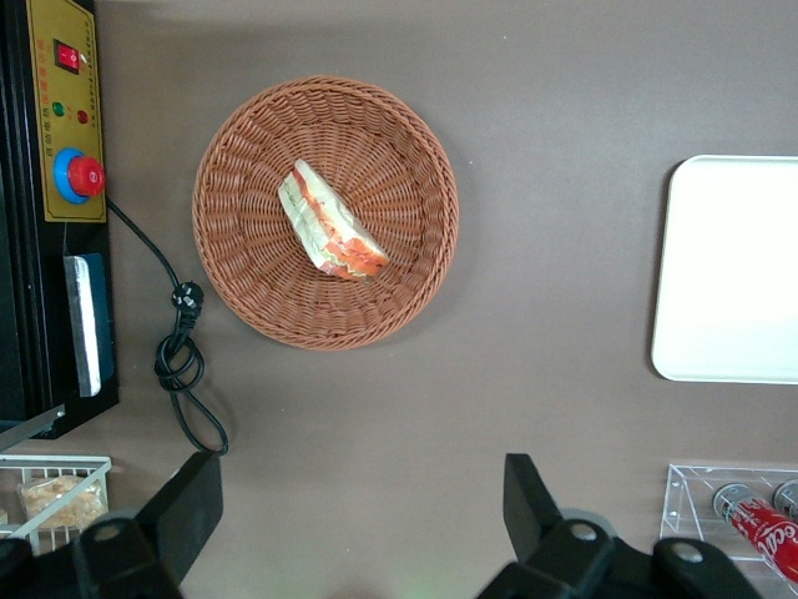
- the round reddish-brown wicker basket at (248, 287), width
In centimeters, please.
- 29.2 centimeters
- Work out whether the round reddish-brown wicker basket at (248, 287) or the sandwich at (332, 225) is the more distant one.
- The round reddish-brown wicker basket
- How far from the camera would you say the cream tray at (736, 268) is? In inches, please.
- 22.4 inches
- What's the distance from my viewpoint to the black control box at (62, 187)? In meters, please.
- 0.487 meters
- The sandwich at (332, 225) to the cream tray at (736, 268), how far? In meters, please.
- 0.475 meters
